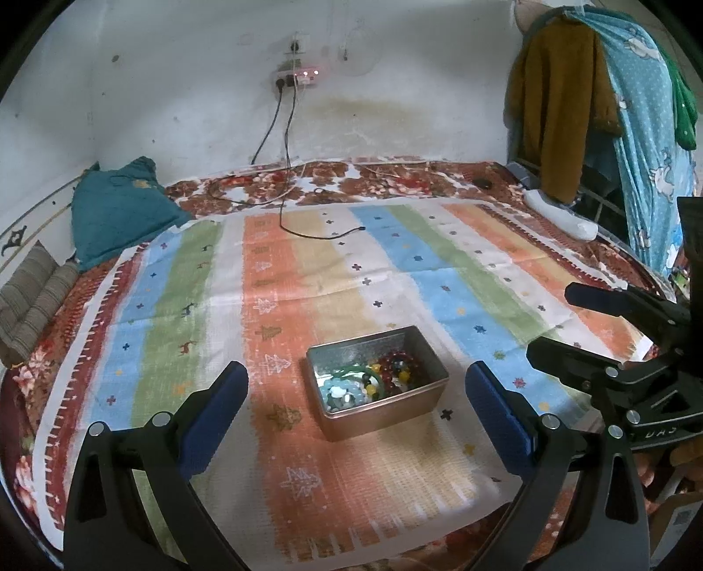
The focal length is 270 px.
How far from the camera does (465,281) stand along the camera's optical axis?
529 millimetres

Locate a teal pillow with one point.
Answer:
[119,207]

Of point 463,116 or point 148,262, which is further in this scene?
point 463,116

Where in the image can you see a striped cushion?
(35,303)

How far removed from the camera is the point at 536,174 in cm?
108.1

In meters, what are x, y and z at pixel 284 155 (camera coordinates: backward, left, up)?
(-0.998, 0.296, 0.559)

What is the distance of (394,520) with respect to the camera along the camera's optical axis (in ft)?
0.610

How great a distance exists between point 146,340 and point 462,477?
0.493 meters

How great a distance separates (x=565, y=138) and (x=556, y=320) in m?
0.941

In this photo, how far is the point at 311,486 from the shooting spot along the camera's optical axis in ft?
0.708

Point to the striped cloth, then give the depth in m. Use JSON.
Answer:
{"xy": [396, 272], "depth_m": 0.527}

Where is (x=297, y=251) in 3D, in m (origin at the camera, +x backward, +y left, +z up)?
(-0.588, 0.131, 0.084)

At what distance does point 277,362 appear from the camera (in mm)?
346

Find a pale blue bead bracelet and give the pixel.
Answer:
(345,393)

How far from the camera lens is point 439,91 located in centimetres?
96.3

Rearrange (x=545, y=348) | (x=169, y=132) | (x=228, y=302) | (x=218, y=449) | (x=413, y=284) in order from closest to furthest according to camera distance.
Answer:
(x=545, y=348)
(x=218, y=449)
(x=228, y=302)
(x=413, y=284)
(x=169, y=132)

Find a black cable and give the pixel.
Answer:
(322, 238)

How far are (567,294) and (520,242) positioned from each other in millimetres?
672

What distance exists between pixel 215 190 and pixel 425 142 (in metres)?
0.950

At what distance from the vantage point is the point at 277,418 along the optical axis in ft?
0.906

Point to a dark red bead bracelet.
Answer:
(398, 361)

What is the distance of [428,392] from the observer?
0.266 meters

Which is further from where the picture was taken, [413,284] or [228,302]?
[413,284]
